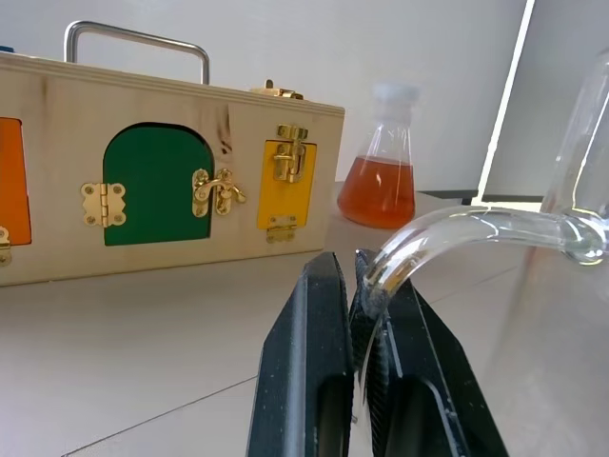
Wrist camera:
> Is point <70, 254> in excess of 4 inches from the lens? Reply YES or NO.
YES
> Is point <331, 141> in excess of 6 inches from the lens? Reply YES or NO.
YES
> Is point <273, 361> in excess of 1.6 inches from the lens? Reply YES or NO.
YES
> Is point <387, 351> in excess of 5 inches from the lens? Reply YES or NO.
NO
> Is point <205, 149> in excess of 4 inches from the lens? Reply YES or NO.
YES
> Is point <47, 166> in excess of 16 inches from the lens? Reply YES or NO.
NO
